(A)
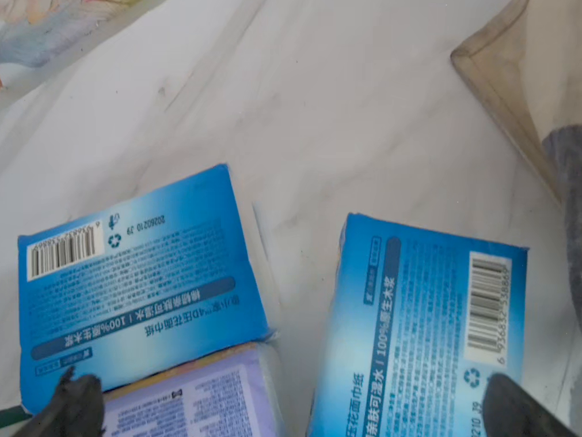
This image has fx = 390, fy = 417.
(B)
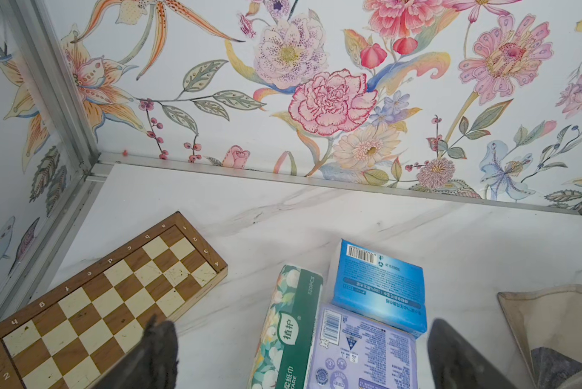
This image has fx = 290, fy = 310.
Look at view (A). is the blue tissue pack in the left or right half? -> left
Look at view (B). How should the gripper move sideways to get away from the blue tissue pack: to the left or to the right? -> left
